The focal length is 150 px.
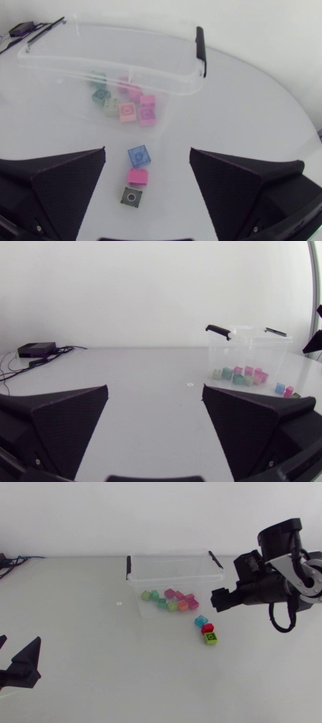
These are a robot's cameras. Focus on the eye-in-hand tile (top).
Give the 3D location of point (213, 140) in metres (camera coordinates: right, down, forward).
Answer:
(0.112, 0.043, 0.310)

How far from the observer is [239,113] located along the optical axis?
359 millimetres

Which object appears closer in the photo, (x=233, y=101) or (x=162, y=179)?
(x=162, y=179)

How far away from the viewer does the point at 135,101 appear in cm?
19.8

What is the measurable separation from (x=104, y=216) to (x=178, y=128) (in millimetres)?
222

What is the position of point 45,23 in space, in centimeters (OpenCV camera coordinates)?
(-71.4, -60.7, 59.7)

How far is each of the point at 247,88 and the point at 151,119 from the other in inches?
14.38

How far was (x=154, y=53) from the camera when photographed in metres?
0.300

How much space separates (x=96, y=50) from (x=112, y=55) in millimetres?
42

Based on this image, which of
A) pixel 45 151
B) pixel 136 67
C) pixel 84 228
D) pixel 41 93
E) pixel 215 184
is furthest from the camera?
pixel 41 93

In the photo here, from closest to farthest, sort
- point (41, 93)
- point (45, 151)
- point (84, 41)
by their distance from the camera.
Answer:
point (45, 151), point (84, 41), point (41, 93)

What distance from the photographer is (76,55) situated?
29.5 centimetres

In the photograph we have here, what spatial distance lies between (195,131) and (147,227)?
8.27 inches

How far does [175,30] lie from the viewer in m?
0.252

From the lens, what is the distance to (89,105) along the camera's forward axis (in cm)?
24.1

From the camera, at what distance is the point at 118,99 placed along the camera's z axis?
20.1cm

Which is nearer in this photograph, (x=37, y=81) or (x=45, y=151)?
(x=45, y=151)

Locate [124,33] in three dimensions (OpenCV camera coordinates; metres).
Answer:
(-0.073, -0.179, 0.272)

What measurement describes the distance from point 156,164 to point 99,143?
0.388ft

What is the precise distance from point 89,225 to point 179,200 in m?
0.163

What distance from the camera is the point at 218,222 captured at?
6.7 centimetres

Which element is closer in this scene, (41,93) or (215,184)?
(215,184)

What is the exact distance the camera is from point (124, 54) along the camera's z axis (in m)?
0.311
